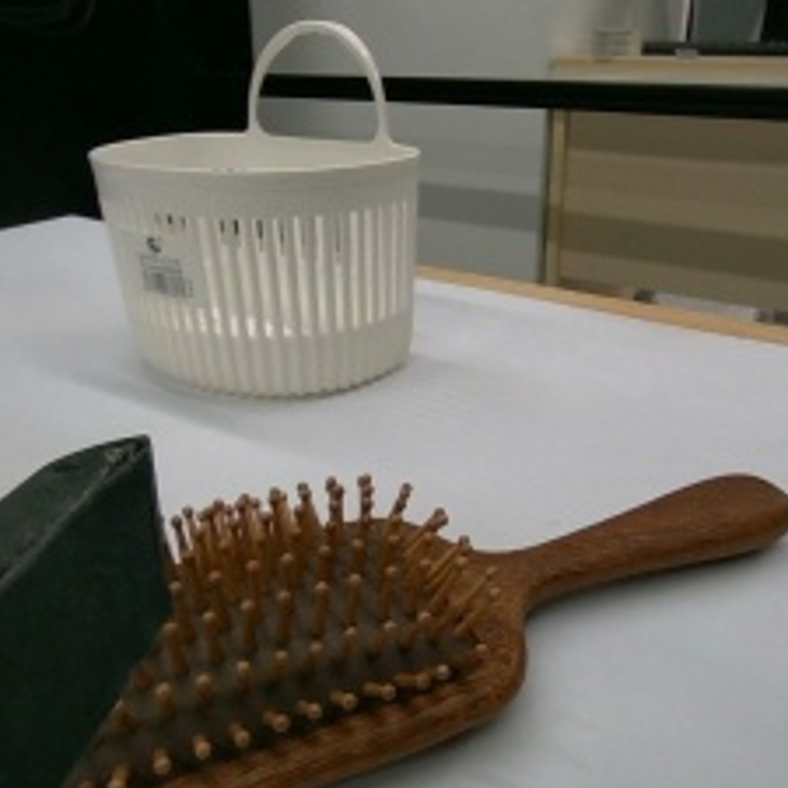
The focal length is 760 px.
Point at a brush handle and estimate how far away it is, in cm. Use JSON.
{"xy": [716, 520], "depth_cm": 23.0}
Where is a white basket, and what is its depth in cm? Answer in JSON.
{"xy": [260, 218], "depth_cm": 30.8}
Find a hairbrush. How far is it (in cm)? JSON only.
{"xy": [337, 653], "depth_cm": 16.8}
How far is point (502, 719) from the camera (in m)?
0.18
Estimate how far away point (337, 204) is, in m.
0.32
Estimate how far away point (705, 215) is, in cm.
140.0
